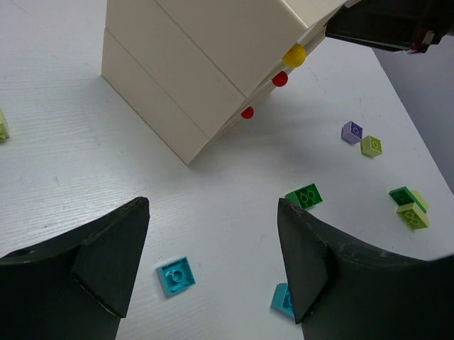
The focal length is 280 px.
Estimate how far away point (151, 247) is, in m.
0.321
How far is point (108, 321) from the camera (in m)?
0.100
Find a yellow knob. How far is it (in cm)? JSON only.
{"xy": [294, 58], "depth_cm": 21.6}
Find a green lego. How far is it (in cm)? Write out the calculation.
Pixel: (306, 196)
Opposite edges: (300, 189), (308, 208)
Apparent size = √((308 − 300)² + (208 − 189)²) = 21 px
Physical size ≈ 3.1 cm
Depth = focal length × physical size / apparent size = 280 × 3.1 / 21 = 41.3 cm
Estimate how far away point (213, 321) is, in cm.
32.1
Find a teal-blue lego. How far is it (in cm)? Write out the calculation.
Pixel: (175, 275)
Opposite edges: (161, 283), (191, 271)
Apparent size = √((191 − 161)² + (283 − 271)²) = 32 px
Physical size ≈ 3.4 cm
Depth = focal length × physical size / apparent size = 280 × 3.4 / 32 = 29.8 cm
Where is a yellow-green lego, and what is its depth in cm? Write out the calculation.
Pixel: (371, 144)
Opposite edges: (370, 135), (372, 157)
Apparent size = √((372 − 370)² + (157 − 135)²) = 22 px
Physical size ≈ 4.4 cm
Depth = focal length × physical size / apparent size = 280 × 4.4 / 22 = 56.0 cm
